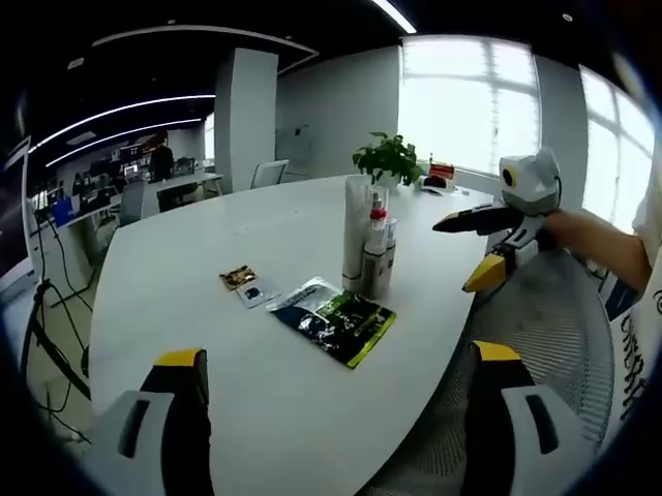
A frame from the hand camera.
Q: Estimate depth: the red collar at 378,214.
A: around 0.330 metres
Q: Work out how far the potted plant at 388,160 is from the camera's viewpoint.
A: around 1.029 metres
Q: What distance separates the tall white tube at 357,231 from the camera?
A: around 0.302 metres
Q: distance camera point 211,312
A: around 0.287 metres
